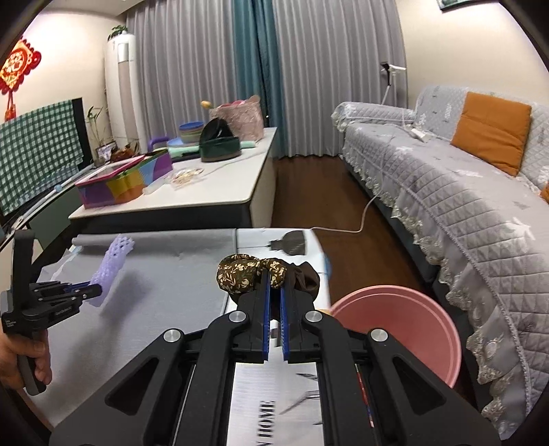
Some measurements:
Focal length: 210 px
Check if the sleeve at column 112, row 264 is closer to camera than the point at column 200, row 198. yes
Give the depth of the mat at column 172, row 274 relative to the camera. It's about 34.9 cm away.
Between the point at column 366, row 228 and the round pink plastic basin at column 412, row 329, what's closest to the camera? The round pink plastic basin at column 412, row 329 is nearer.
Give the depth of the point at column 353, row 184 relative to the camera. Maybe 141.9 cm.
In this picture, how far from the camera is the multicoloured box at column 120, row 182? About 39.2 cm from the camera.
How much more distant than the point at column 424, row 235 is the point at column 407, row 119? Something like 77.2 cm.
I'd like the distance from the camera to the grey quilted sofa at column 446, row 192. Approximately 43.7 cm.
